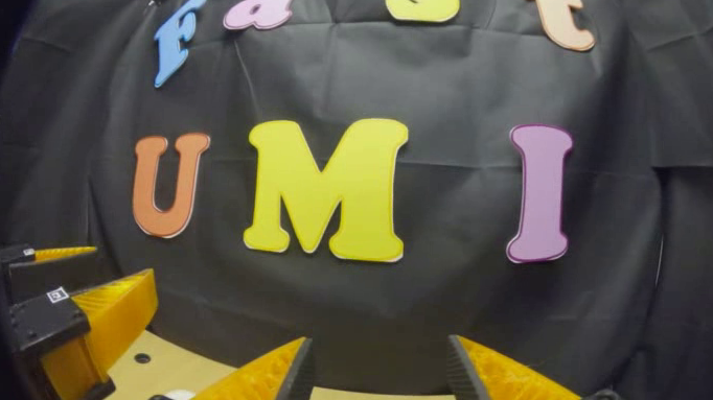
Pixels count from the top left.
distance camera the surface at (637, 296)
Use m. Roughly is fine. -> 0.63 meters.
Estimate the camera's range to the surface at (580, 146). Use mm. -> 649 millimeters.
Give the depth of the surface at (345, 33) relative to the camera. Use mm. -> 745 millimeters.
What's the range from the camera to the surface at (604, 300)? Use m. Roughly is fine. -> 0.62 meters.
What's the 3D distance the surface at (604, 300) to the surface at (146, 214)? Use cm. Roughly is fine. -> 121 centimeters.
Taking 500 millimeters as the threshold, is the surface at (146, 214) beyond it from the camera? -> Yes.
